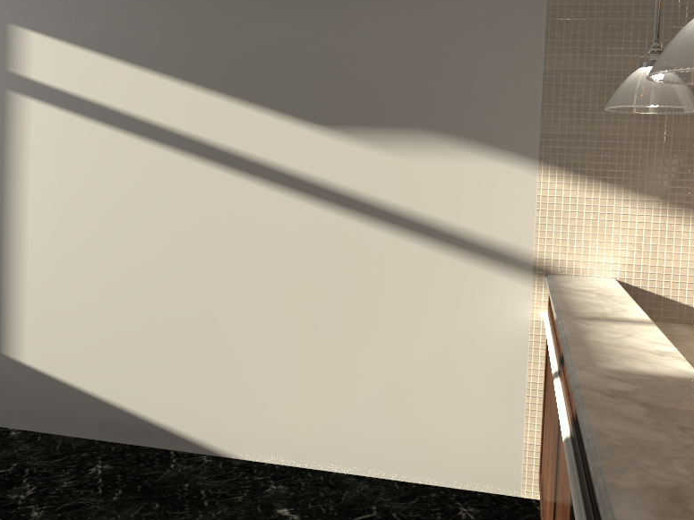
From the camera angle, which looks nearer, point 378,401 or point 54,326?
point 378,401

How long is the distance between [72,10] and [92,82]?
1.36 feet

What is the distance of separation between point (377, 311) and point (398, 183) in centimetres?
65

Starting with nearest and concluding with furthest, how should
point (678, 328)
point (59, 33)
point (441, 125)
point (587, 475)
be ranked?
1. point (587, 475)
2. point (678, 328)
3. point (441, 125)
4. point (59, 33)

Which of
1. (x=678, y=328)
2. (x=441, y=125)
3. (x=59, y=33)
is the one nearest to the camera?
(x=678, y=328)

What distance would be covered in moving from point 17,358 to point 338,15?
2.62 meters

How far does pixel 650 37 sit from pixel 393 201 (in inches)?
55.7

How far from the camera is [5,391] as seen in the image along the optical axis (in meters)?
4.52

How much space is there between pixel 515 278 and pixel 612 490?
2.65 m

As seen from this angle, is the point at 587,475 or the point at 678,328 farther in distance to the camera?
the point at 678,328

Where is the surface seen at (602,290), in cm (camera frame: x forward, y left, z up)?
(336, -107, -12)

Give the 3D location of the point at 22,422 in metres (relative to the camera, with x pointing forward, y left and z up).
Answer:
(4.52, 1.84, -0.92)

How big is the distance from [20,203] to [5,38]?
0.93 m

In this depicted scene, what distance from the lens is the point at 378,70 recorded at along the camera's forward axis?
388 cm

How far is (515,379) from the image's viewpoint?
390 cm

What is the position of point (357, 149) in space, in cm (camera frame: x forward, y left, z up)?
(394, -5, 56)

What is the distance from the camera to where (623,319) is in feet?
8.84

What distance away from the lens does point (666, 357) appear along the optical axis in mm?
2165

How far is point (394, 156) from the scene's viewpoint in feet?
12.8

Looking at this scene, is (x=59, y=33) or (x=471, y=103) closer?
(x=471, y=103)

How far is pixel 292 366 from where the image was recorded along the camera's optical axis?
4.14 metres

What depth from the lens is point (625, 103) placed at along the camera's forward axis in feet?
8.82

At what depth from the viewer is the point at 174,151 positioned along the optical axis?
4154mm
